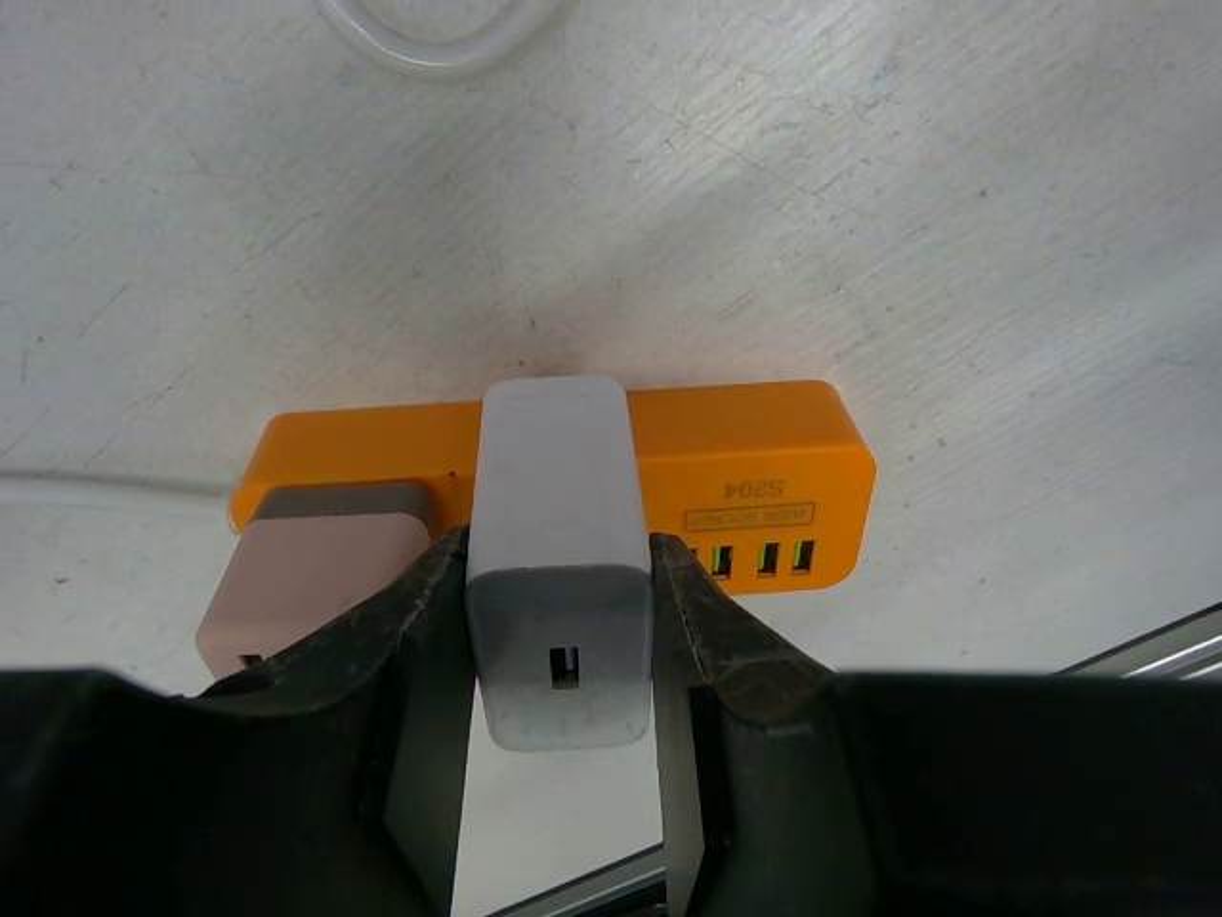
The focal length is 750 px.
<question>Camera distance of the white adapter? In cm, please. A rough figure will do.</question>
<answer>12 centimetres.</answer>
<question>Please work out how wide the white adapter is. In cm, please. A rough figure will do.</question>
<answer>3 centimetres.</answer>
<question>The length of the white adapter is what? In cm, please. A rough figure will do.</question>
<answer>7 centimetres.</answer>
